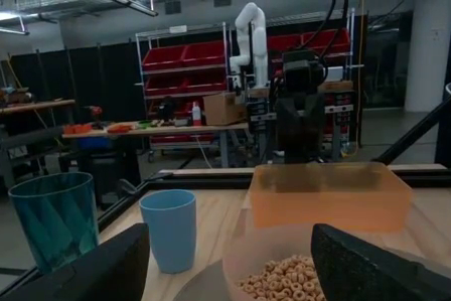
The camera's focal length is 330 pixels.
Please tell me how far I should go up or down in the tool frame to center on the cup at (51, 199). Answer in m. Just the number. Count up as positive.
-0.075
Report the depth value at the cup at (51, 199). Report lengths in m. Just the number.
0.338
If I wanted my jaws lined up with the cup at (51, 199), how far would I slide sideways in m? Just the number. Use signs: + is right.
-0.173
